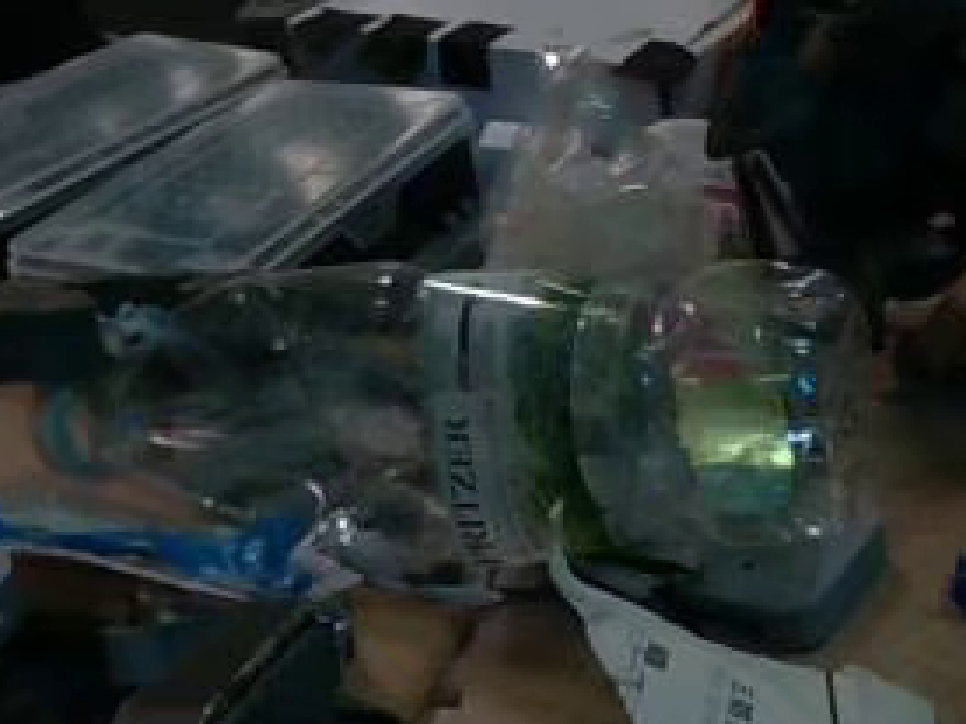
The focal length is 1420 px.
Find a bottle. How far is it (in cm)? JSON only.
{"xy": [442, 417], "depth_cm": 32.8}
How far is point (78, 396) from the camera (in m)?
0.389
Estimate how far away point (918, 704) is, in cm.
29.0
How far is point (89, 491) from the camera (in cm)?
37.7
